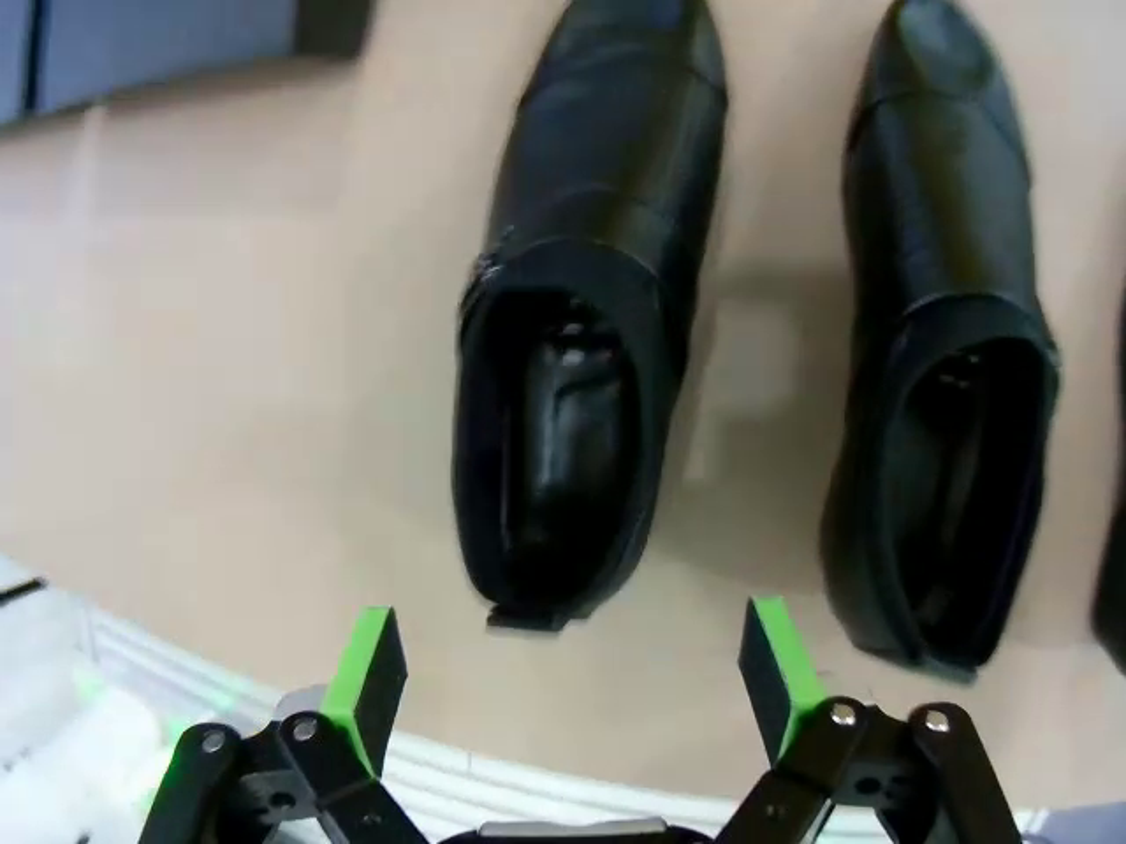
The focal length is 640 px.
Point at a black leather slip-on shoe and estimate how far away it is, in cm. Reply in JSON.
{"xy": [549, 370], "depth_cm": 24.0}
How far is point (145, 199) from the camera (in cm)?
31.4
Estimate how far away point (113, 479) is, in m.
0.349
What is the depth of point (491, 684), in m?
0.310
